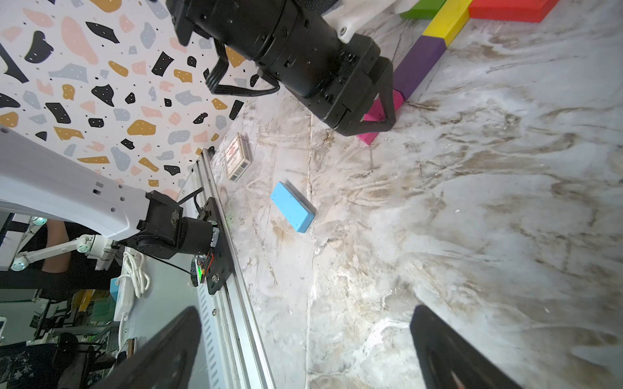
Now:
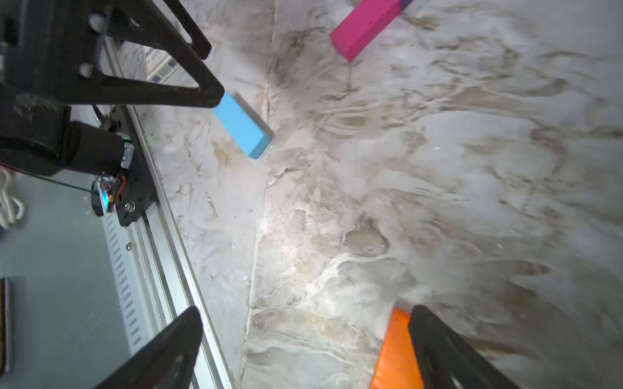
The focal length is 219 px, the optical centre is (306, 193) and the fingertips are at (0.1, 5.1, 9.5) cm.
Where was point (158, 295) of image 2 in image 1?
[234, 357]
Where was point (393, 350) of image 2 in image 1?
out of view
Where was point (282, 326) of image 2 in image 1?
out of view
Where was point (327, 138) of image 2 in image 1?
[359, 210]
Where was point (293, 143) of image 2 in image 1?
[332, 217]
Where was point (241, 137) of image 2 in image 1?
[291, 215]
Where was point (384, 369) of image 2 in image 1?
out of view
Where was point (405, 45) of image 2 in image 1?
[414, 125]
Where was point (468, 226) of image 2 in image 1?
[506, 288]
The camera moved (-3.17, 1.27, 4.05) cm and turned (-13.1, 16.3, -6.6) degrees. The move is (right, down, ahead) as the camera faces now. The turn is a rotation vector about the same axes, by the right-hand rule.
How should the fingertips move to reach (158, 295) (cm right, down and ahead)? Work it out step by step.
Match in image 1: (234, 357)
Lens distortion: small
Corrected for the turn = (234, 357) rotated by (13.1, -16.3, 6.6) degrees = (155, 294)
Disparity in x = 155 - 158 = -3 px, too small to triangulate
Depth by eye ≈ 26.5 cm
Right of the camera ≈ -18.0 cm
Down from the camera ≈ 11.7 cm
From the fingertips = (right, down, depth) - fingertips = (-18.0, 11.7, 26.5) - (0.1, 5.1, 9.5) = (-18.1, 6.6, 17.0) cm
Would closing now pinch that exact spot? no
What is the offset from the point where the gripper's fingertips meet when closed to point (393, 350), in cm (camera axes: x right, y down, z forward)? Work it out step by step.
Match in image 1: out of view, so can't triangulate
Depth by eye ≈ 14.9 cm
Right of the camera ≈ 5.9 cm
Down from the camera ≈ 10.0 cm
From the fingertips = (right, down, depth) - fingertips = (5.9, 10.0, 14.9) - (0.1, 5.1, 9.5) = (5.8, 4.9, 5.4) cm
Would closing now pinch that exact spot? no
